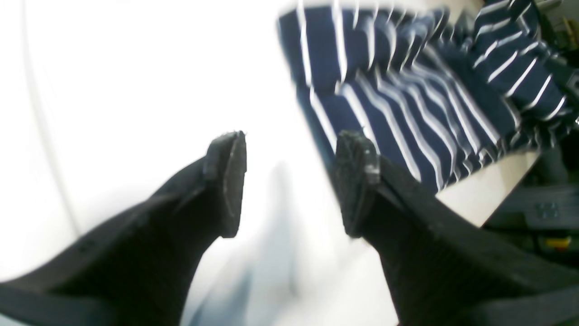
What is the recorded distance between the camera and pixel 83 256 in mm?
51

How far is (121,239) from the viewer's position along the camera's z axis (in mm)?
56

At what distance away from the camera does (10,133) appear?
0.104m

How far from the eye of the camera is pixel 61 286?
45mm

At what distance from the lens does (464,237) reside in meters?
0.056

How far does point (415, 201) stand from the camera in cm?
6.8

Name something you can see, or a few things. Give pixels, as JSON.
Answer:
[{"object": "striped shirt", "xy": [407, 113]}]
